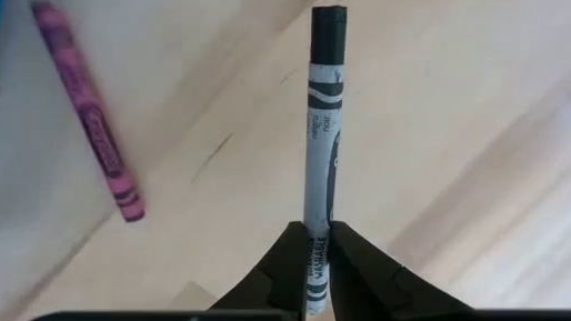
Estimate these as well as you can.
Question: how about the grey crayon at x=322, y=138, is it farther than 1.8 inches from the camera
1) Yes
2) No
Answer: 1

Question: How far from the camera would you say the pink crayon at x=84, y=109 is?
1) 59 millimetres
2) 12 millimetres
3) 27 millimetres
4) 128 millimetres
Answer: 4

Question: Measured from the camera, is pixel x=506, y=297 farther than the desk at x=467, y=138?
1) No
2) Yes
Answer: 2

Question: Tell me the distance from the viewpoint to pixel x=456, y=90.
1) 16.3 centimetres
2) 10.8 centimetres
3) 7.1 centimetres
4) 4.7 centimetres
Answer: 1

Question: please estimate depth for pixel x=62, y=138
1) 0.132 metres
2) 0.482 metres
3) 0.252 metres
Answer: 1

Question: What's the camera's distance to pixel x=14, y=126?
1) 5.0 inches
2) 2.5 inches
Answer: 1

